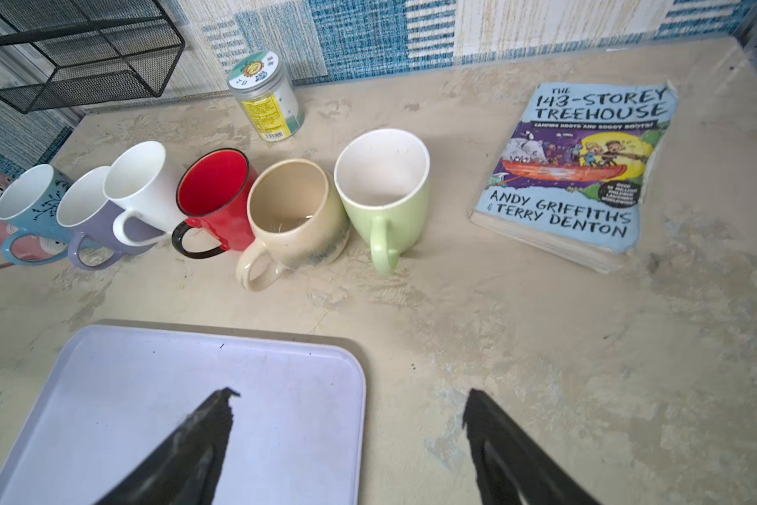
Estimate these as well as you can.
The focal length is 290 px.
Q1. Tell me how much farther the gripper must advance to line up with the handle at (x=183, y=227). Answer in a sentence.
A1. Ignoring sideways offset, the handle at (x=183, y=227) is ahead of the fingertips along the gripper's pointing direction by 22.5 centimeters.

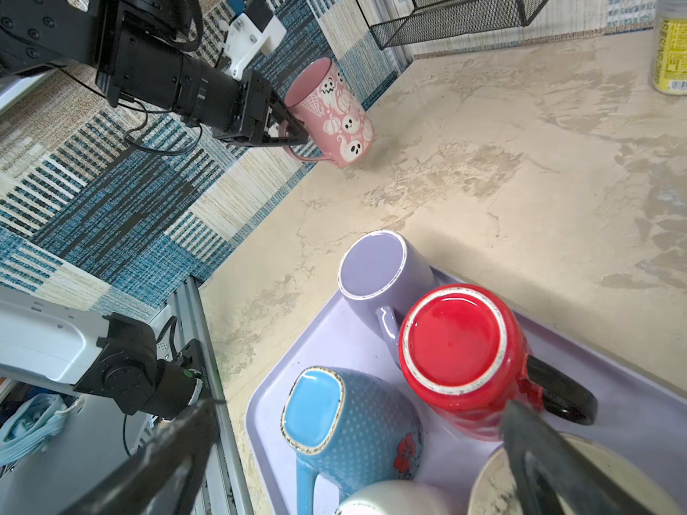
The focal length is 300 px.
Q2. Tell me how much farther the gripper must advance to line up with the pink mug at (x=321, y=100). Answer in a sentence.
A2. Ignoring sideways offset, the pink mug at (x=321, y=100) is ahead of the fingertips along the gripper's pointing direction by 35.6 centimeters.

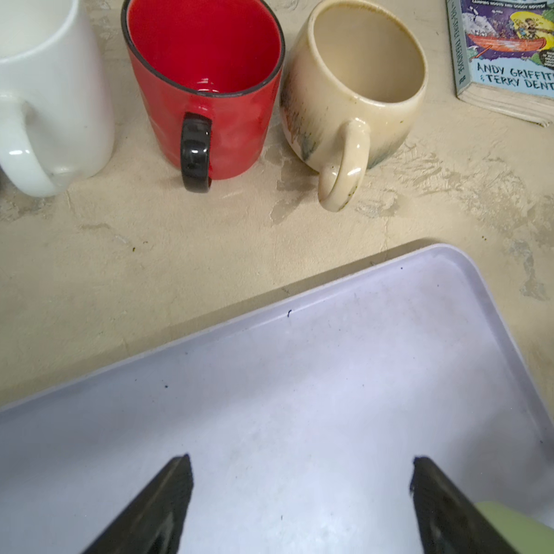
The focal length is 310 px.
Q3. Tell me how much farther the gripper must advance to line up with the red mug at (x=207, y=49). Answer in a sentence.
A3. Ignoring sideways offset, the red mug at (x=207, y=49) is ahead of the fingertips along the gripper's pointing direction by 20.3 centimeters.

